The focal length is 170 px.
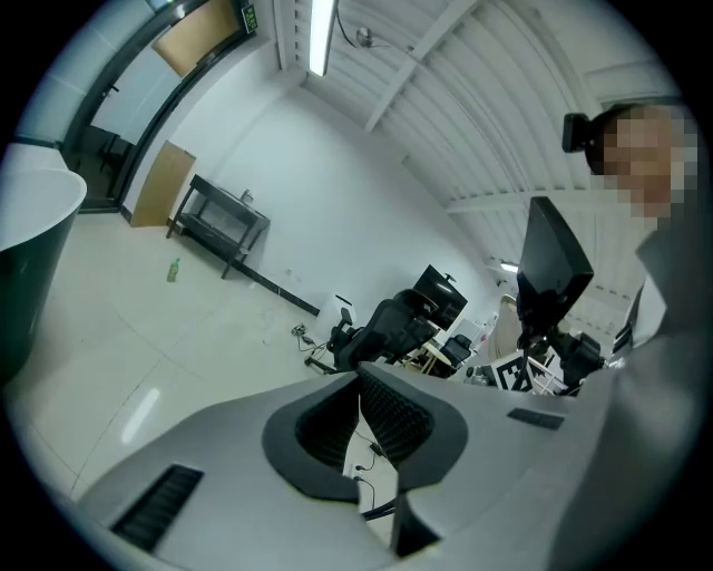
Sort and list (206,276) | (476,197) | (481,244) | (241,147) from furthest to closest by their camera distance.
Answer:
(481,244) > (476,197) > (241,147) > (206,276)

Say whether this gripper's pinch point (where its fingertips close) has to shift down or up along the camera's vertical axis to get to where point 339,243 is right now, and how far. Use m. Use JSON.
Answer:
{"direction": "up", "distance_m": 0.625}

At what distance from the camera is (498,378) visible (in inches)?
7.77

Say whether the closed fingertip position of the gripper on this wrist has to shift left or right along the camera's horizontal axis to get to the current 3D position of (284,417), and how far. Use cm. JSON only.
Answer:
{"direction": "left", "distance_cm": 4.2}

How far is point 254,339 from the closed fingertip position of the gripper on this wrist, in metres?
1.531

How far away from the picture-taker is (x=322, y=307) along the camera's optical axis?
233.1cm

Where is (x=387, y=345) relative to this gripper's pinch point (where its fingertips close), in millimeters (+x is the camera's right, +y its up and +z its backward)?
(189, -357, -985)

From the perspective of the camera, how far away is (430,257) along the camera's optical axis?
2708 mm

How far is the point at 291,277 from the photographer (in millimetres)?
2258

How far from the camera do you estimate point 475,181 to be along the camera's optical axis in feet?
5.745

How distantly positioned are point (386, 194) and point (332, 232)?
945 millimetres

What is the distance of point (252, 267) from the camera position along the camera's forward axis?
2.081 meters

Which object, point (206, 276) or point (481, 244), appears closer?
point (206, 276)

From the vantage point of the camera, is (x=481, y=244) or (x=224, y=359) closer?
(x=224, y=359)

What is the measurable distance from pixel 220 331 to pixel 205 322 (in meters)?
0.135

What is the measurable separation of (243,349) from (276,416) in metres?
1.405

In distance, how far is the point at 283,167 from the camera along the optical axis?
1801 millimetres

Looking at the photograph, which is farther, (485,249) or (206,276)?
(485,249)

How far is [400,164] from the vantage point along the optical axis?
2122mm

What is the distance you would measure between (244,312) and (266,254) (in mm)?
930

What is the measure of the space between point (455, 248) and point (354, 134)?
2.474m

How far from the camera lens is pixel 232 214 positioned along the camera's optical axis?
4.708ft

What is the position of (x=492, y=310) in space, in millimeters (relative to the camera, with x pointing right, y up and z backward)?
(3512, -673, -3671)

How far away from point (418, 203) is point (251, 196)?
2.380 metres

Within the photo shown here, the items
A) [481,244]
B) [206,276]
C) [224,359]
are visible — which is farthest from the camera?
[481,244]

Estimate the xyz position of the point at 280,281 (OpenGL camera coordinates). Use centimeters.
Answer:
(-109.5, 4.5, -224.0)

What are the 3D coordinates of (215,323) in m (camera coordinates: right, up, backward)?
(-1.132, -0.312, -1.084)
